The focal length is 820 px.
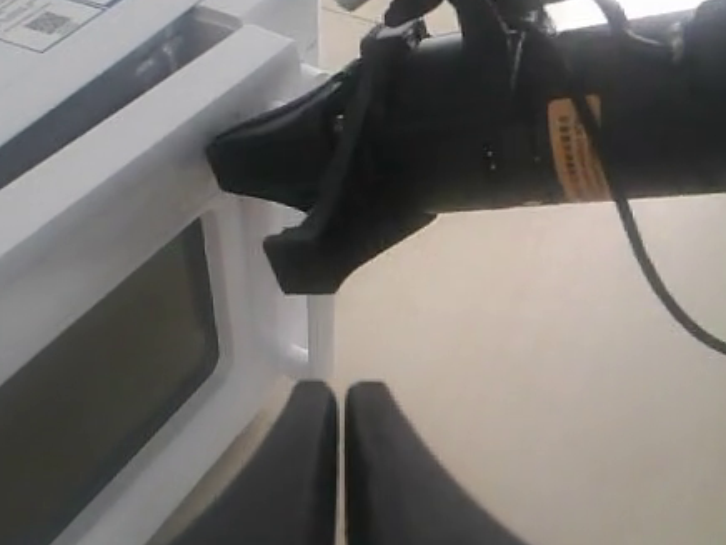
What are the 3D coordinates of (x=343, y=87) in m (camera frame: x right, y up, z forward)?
(-0.007, 0.071, 0.313)

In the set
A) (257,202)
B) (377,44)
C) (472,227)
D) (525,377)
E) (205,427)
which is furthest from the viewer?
(472,227)

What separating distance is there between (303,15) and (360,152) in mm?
177

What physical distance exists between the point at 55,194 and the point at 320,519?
0.246 m

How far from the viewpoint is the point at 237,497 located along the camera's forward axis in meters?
0.083

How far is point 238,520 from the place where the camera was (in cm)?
7.7

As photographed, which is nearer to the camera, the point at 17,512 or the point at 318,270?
the point at 318,270

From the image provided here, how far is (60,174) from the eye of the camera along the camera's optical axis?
0.305 metres

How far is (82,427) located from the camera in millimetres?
374

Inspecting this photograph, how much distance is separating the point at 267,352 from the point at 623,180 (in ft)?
0.861

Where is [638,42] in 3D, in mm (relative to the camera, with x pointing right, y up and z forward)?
(88, 74, 265)

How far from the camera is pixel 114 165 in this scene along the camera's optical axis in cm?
30.5

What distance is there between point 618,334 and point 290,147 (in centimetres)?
35.5

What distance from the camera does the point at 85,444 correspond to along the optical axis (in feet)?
1.252

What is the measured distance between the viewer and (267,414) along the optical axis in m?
0.528

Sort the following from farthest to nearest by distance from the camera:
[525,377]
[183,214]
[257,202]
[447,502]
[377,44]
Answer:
[525,377]
[257,202]
[183,214]
[377,44]
[447,502]

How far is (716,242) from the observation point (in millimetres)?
656

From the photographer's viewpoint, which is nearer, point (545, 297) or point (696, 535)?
point (696, 535)

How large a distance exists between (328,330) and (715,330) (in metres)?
0.291

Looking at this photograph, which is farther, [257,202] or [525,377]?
[525,377]

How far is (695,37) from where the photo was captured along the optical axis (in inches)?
10.11

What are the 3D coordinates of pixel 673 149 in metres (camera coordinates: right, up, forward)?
(0.100, 0.040, 0.268)

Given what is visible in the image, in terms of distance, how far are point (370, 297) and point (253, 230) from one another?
8.49 inches
